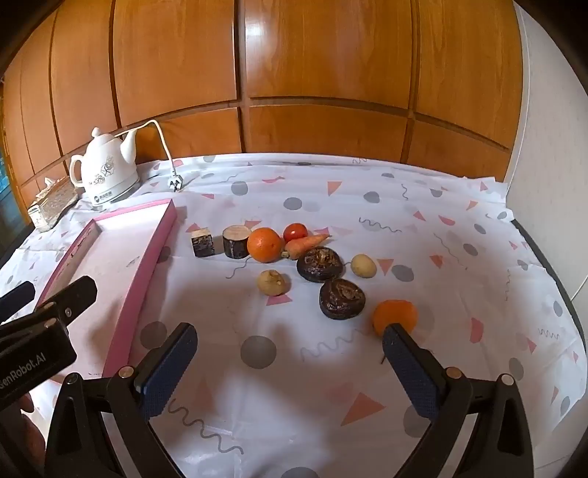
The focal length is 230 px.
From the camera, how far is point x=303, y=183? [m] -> About 0.370 meters
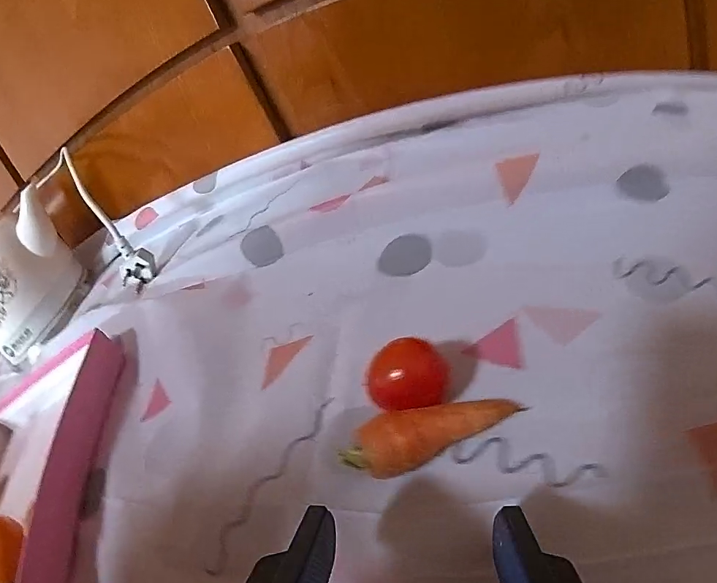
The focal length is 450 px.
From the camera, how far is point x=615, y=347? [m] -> About 0.148 meters
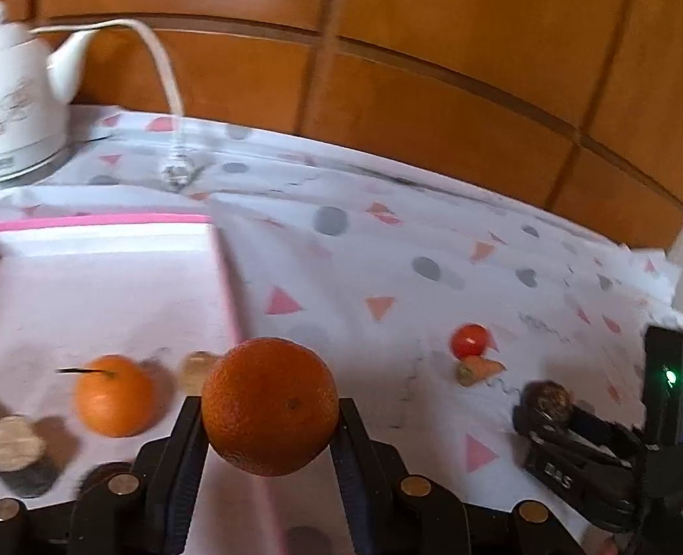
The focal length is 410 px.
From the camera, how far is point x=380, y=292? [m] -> About 0.326 meters
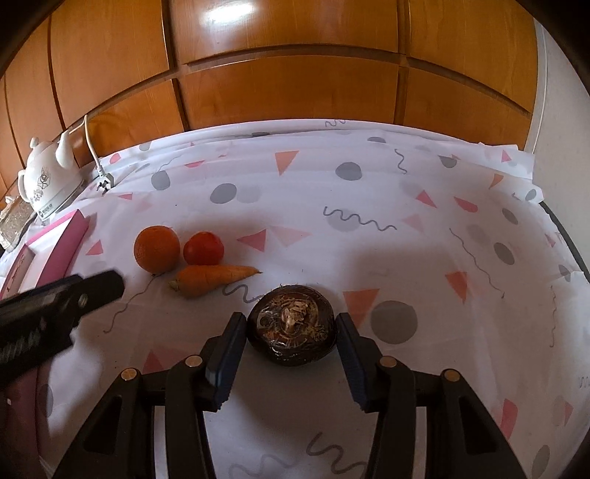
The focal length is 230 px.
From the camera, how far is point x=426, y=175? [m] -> About 0.219 meters
